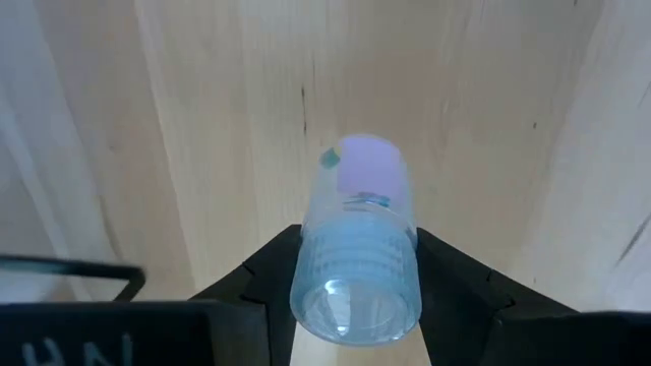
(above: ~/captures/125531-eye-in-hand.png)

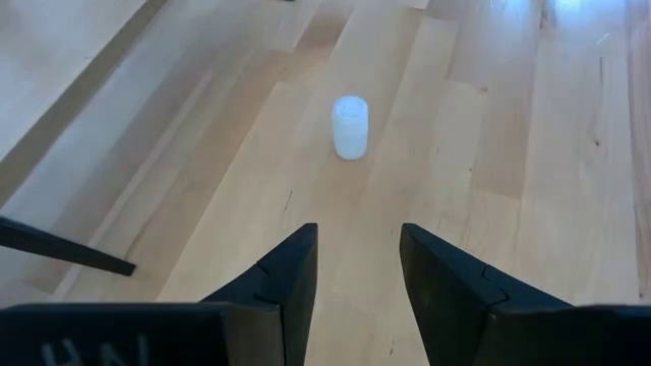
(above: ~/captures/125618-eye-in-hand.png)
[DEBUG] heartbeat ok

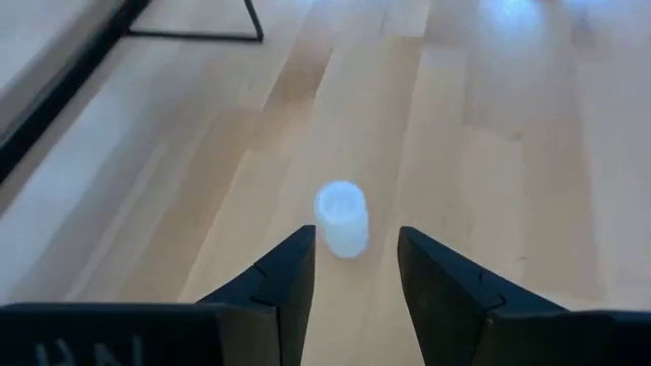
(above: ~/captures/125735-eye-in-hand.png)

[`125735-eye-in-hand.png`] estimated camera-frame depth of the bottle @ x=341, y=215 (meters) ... 0.195
